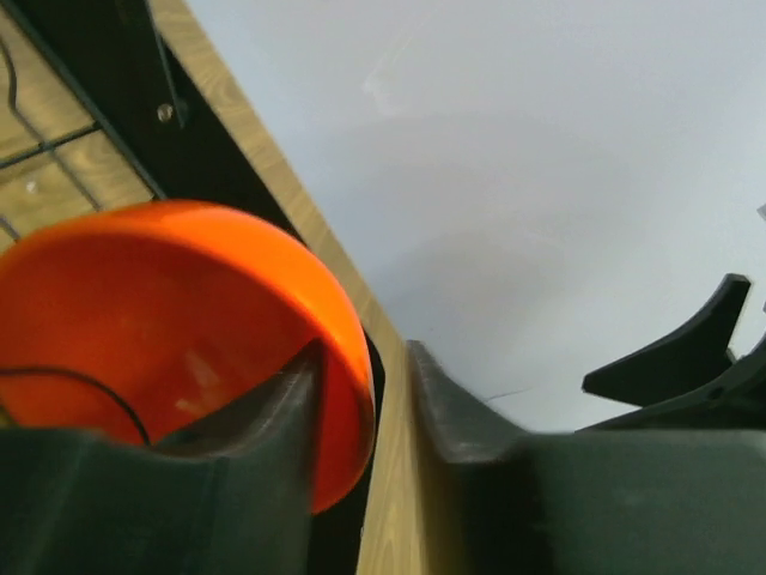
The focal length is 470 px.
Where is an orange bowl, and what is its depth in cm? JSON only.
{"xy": [180, 302], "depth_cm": 14.7}
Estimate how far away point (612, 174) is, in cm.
42.6
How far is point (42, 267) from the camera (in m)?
0.111
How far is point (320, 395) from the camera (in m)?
0.123
